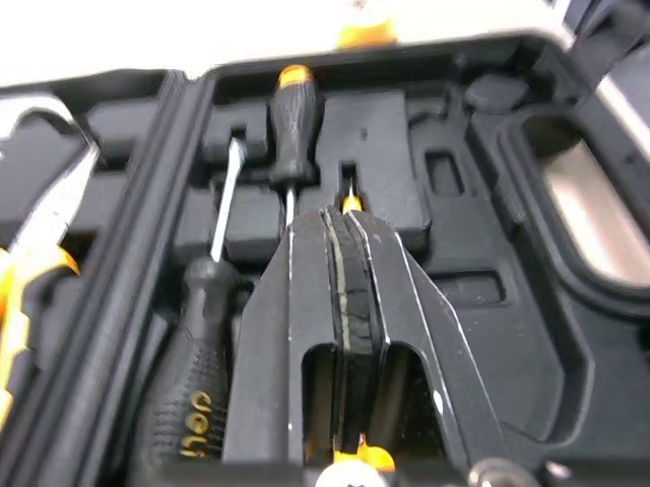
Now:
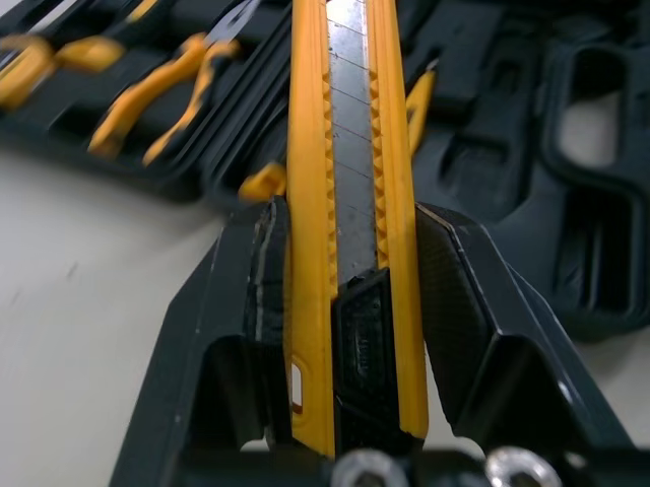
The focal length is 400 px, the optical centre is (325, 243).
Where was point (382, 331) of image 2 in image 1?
moved
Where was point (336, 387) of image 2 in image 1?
moved
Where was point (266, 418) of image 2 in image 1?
on the gripper
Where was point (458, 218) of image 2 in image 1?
on the gripper
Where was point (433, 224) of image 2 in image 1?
on the gripper
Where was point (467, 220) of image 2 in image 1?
on the gripper
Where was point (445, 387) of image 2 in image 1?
on the gripper
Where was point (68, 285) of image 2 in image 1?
out of view
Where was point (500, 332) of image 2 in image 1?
on the gripper
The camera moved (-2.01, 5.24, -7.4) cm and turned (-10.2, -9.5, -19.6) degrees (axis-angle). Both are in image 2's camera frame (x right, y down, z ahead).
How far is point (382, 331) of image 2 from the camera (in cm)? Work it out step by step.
Same point in image 1: it moved, so can't triangulate
Estimated depth: about 8.0 cm
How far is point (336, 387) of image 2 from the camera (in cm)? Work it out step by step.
Same point in image 1: it moved, so can't triangulate
Estimated depth: about 7.8 cm
